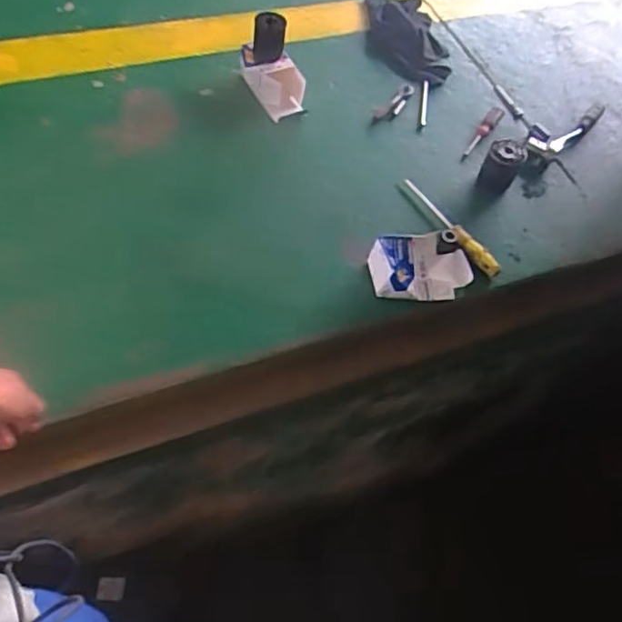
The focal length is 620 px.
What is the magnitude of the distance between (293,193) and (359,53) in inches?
15.69

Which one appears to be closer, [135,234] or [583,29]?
[135,234]

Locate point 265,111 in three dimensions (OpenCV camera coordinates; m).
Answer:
(-0.090, -0.401, 1.240)

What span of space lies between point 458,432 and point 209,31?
1.16m

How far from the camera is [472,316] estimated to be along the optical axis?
3.457 feet

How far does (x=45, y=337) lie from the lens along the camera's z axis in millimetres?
947

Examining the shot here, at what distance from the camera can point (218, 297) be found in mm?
1022

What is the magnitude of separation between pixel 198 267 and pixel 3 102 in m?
0.48

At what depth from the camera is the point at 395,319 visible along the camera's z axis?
103.3cm

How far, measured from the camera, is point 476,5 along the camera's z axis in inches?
61.30

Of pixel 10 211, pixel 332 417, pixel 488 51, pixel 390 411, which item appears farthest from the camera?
pixel 488 51

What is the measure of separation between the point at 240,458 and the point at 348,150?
0.62 metres

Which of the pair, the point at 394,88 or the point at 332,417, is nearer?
the point at 332,417

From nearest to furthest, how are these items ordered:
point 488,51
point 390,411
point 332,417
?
point 332,417, point 390,411, point 488,51

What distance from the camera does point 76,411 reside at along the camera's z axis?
881 mm

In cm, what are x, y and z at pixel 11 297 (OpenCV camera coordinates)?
(-47.1, -2.1, 96.8)

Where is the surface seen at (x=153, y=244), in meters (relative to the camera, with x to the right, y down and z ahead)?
(-0.274, -0.116, 1.071)

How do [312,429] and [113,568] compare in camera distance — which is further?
[113,568]

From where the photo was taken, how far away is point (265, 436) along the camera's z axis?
3.559ft

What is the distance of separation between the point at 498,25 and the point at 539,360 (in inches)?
30.31

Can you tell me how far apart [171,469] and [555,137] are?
3.207 ft

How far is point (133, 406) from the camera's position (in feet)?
3.01

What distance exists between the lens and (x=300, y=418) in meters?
1.08
